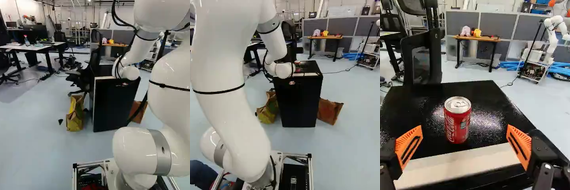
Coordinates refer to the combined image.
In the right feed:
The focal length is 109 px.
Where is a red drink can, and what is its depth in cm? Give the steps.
Location: (458, 120)
Edges: (444, 119), (470, 119)
Size in the image = 470 - 444 = 26 px
Real size ≈ 5.3 cm
Depth = focal length * real size / size in the image = 109 * 5.3 / 26 = 22.2 cm
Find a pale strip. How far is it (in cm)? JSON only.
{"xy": [454, 166], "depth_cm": 22.5}
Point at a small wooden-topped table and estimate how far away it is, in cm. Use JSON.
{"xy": [477, 38], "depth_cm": 238.9}
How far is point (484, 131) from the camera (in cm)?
30.0
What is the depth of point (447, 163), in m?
0.229
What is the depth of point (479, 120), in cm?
33.2
